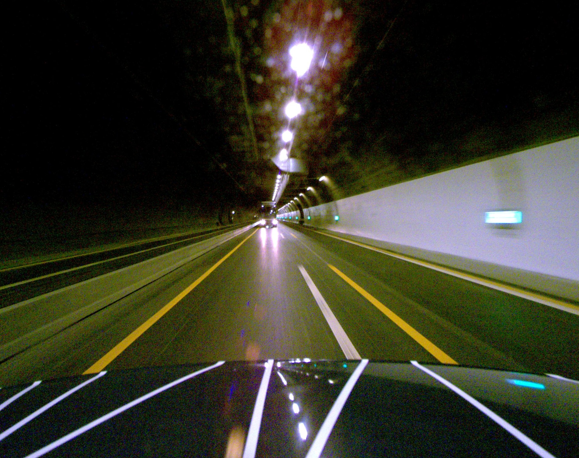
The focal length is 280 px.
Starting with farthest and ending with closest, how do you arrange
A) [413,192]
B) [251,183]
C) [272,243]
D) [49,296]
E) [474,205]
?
1. [251,183]
2. [272,243]
3. [413,192]
4. [474,205]
5. [49,296]

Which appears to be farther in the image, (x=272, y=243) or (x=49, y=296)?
(x=272, y=243)

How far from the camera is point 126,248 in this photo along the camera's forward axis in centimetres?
1588

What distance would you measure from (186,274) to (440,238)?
30.4 ft

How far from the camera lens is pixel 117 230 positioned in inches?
700

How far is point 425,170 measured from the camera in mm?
11346

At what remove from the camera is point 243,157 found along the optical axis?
2138 cm

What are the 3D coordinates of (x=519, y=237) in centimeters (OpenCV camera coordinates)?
(593, 20, 767)

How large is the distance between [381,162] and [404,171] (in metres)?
1.65

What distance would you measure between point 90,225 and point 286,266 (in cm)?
1280

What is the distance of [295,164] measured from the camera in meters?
22.7

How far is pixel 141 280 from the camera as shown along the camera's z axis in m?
6.08

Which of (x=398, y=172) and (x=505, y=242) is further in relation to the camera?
(x=398, y=172)

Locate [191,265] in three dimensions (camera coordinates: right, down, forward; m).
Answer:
(-3.56, 1.30, 9.86)

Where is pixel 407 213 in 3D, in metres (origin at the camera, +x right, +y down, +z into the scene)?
(5.60, -0.76, 13.77)

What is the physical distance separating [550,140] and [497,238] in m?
2.93

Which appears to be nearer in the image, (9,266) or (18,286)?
(18,286)

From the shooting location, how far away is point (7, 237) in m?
10.2

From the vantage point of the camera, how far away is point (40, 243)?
11.6 metres

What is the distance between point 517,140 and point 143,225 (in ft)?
74.3

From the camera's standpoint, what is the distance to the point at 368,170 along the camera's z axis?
16.4 m

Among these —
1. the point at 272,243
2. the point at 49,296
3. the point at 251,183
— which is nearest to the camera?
the point at 49,296

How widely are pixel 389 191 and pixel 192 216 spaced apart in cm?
2711
